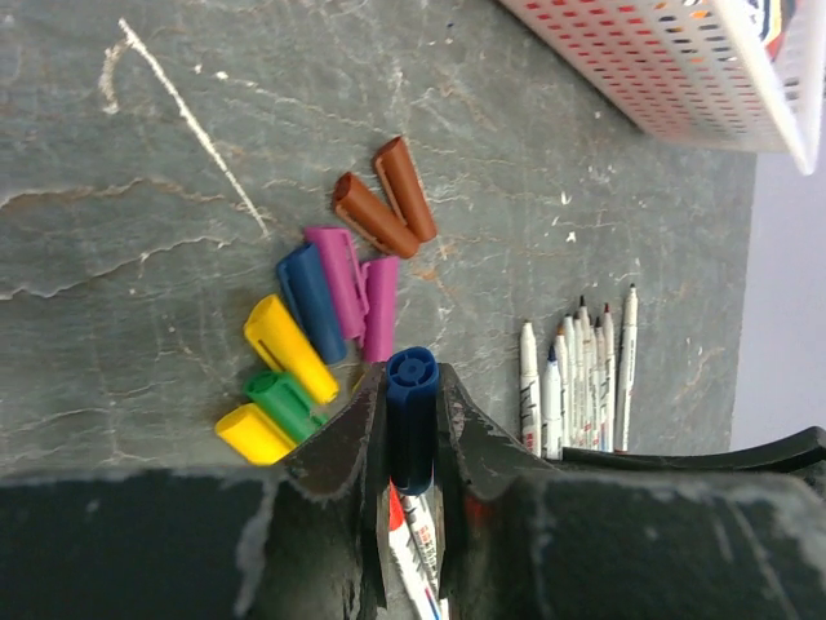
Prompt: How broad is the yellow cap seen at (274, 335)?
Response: 1.4 centimeters

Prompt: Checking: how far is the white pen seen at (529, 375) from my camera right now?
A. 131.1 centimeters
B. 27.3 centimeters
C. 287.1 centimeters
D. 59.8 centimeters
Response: B. 27.3 centimeters

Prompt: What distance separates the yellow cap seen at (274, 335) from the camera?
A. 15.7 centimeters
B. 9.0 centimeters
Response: A. 15.7 centimeters

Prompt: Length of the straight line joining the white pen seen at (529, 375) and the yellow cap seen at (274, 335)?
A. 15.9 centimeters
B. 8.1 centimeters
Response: A. 15.9 centimeters

